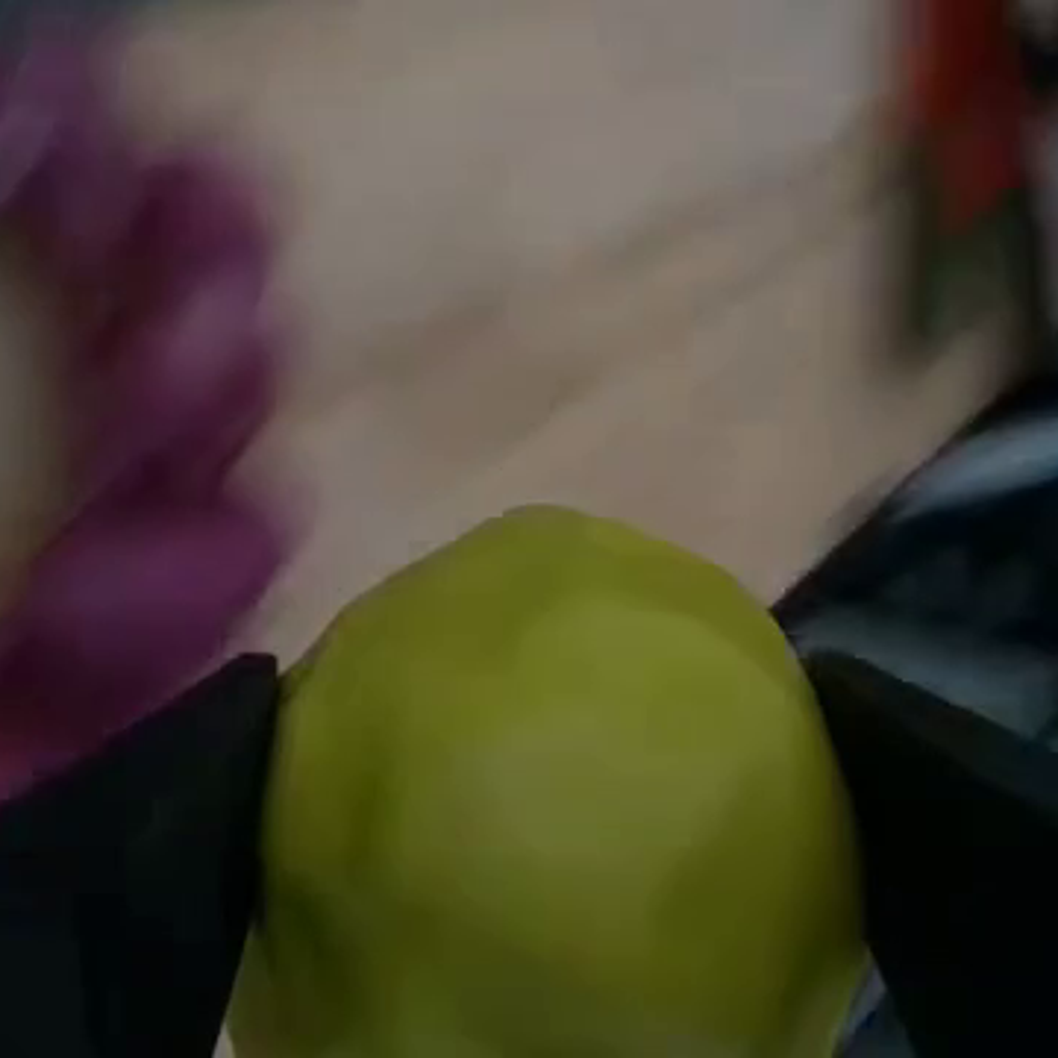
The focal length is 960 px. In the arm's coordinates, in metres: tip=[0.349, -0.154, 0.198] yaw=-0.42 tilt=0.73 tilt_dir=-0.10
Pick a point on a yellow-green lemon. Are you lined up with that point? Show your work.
Yellow-green lemon: at (539, 780)
Spot straight below the gripper: (111, 561)
Error right in the image ≈ -0.021 m (as if seen from straight overhead; perspective puts the point's pixel right of the landing spot)
Error up in the image ≈ 0.003 m
Image right, in the arm's axes = (cos(yaw), sin(yaw)) = (cos(-0.42), sin(-0.42)) = (0.913, -0.408)
Image up, in the arm's axes = (-sin(yaw), cos(yaw)) = (0.408, 0.913)
Move = error right * image right + error up * image up = -0.021 * (0.913, -0.408) + 0.003 * (0.408, 0.913) = (-0.018, 0.011) m
Target = tip + move = (0.349, -0.154) + (-0.018, 0.011) = (0.331, -0.143) m
Distance to move = sqrt((-0.018)^2 + 0.011^2) = 0.021 m
Lined up (within 0.02 m)? 0.021 >= 0.02, so no
